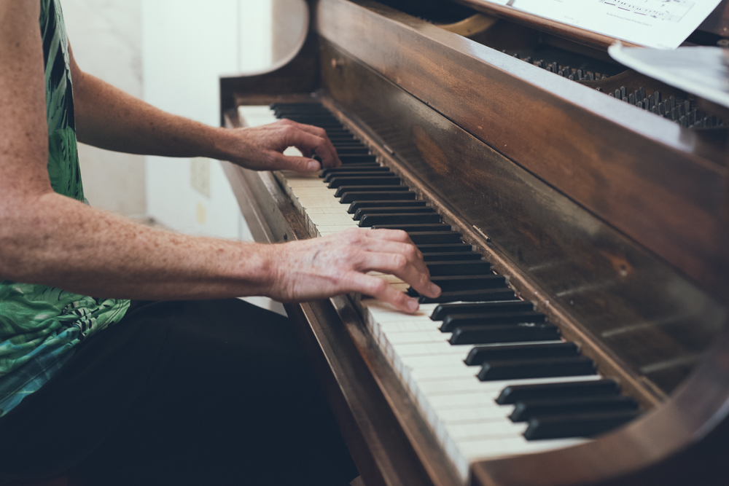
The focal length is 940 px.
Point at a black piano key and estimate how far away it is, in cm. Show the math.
Position in the image: (558, 390)
Endpoints: (496, 398), (619, 385)
Apparent size = √((619 - 496)² + (398 - 385)²) = 124 px
Physical size ≈ 8.5 cm
Depth = focal length × physical size / apparent size = 940 × 8.5 / 124 = 64.4 cm
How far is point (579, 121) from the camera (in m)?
0.69
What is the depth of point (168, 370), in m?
0.88
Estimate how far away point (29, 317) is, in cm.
81.1
